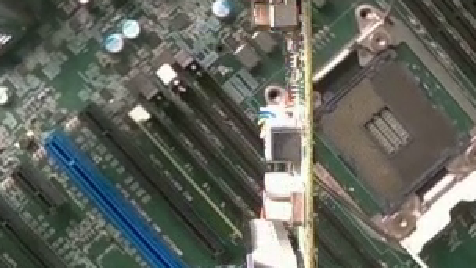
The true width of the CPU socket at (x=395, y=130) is 8.6 centimetres.
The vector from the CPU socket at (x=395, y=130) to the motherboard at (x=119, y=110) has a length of 12.7 centimetres.
